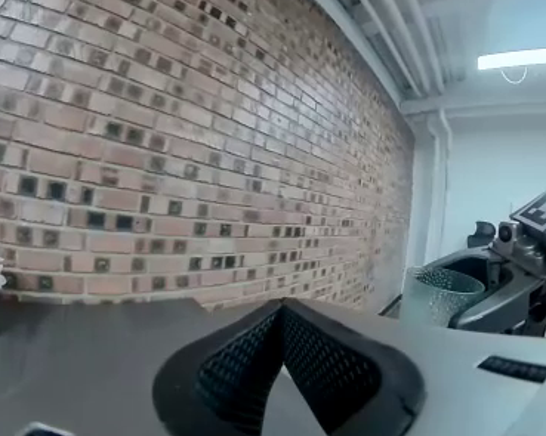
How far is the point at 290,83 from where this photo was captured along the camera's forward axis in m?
0.919

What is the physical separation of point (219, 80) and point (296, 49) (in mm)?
522

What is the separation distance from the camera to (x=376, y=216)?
5.947ft

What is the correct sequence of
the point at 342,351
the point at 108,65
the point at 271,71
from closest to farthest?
the point at 342,351 → the point at 108,65 → the point at 271,71

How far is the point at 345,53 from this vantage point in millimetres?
1227

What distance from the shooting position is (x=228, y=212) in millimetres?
801

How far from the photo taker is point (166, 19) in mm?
506

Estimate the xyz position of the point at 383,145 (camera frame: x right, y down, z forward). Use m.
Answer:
(1.008, -0.640, 1.808)

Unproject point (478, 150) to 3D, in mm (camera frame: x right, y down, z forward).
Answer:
(2528, -752, 2032)

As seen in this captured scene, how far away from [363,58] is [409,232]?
7.622ft

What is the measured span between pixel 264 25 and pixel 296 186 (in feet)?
2.485

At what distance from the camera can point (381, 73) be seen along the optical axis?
5.454ft

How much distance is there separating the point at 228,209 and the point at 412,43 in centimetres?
187.2

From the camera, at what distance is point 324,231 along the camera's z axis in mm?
1256

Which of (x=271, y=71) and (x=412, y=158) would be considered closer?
(x=271, y=71)

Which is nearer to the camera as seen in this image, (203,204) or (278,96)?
(203,204)

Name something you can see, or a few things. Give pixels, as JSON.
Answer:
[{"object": "cup", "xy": [450, 290]}]

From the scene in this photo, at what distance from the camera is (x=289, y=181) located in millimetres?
999
